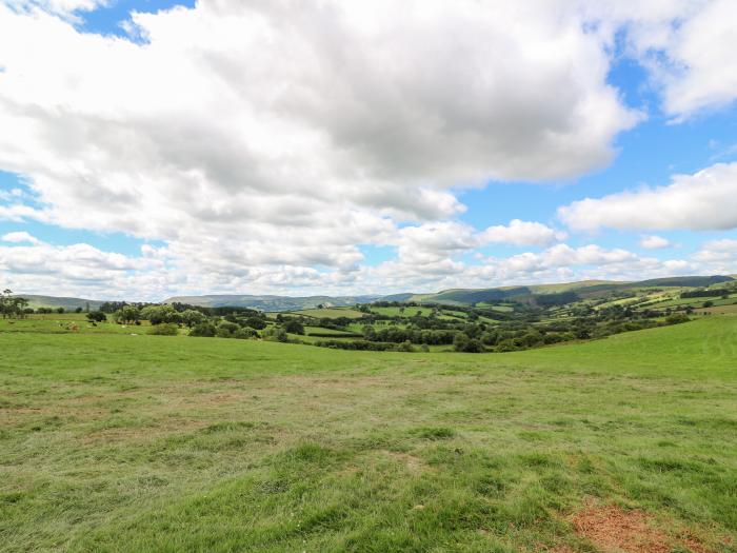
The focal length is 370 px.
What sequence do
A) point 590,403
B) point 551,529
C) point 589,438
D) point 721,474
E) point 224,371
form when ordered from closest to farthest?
point 551,529 → point 721,474 → point 589,438 → point 590,403 → point 224,371

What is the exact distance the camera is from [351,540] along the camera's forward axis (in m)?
6.94

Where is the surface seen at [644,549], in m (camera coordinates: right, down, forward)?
(5.06, 4.99, 6.73)

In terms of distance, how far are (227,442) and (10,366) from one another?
84.7ft

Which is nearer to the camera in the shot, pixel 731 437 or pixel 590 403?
pixel 731 437

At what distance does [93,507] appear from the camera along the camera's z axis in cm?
838

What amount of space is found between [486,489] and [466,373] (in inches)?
1039

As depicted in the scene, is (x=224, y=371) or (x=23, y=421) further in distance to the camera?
(x=224, y=371)

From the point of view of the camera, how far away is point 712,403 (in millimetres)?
20453

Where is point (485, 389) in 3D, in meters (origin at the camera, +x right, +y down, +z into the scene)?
(8.17, 7.85, 25.58)

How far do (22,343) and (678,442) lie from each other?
174ft

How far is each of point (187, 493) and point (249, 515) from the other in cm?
223

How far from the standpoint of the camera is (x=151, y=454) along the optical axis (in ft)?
39.1

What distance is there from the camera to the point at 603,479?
9320 millimetres

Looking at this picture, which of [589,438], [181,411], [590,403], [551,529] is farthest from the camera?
[590,403]

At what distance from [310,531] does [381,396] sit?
15653 mm

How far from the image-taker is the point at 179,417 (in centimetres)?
1653

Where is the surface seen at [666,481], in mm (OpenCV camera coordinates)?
(7568, 5205, 9312)

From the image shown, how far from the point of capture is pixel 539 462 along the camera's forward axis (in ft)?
34.1

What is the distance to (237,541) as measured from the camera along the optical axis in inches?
271

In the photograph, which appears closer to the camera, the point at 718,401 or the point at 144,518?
the point at 144,518

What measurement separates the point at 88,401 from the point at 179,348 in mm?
27700

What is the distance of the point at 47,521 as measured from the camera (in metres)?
7.73
